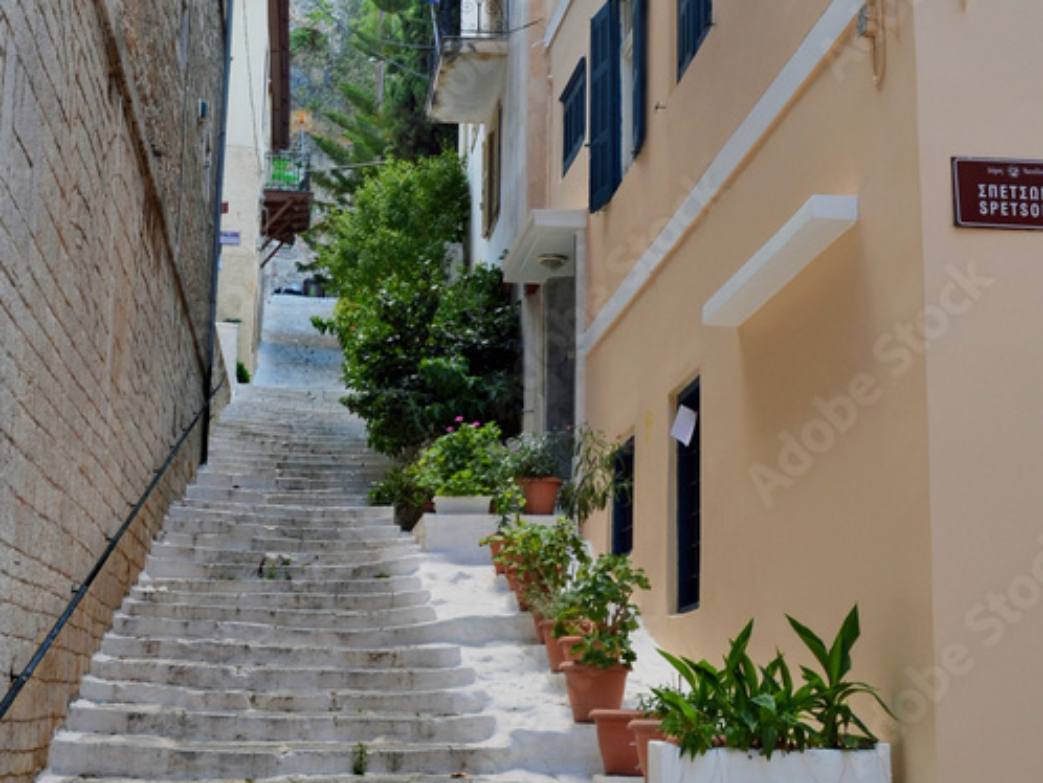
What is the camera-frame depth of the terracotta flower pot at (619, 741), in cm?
735.2
